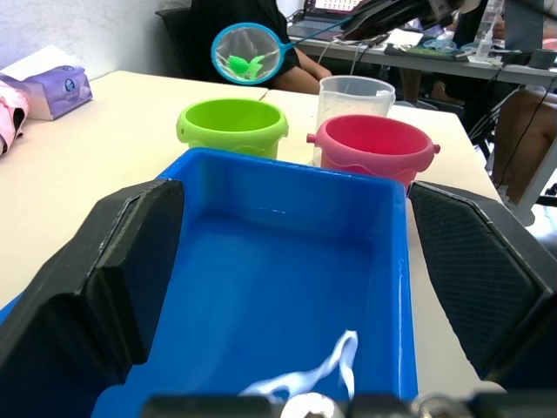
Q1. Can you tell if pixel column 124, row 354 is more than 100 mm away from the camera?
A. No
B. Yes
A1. A

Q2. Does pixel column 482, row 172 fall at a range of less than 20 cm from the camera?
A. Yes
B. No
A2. B

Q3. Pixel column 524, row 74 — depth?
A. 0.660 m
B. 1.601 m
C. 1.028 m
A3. C

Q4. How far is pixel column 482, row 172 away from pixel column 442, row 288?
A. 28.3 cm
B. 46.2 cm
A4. B

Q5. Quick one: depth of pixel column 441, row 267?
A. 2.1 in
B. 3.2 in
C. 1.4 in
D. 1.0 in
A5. B

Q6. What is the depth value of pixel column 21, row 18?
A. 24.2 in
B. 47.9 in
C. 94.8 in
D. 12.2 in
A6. A

